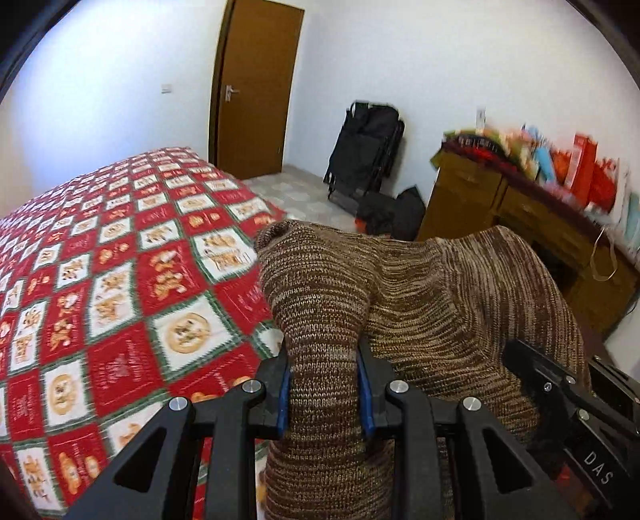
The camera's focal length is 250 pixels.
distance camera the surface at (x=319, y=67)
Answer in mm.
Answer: Maybe 1714 millimeters.
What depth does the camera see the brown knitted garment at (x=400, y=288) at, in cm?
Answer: Around 15.1 centimeters.
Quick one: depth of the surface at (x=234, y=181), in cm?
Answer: The depth is 62.3 centimeters.
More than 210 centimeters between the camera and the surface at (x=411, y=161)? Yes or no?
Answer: no
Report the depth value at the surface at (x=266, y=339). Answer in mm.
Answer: 216 millimeters, roughly.
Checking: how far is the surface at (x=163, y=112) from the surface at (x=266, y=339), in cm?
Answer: It's about 228.4 centimeters.
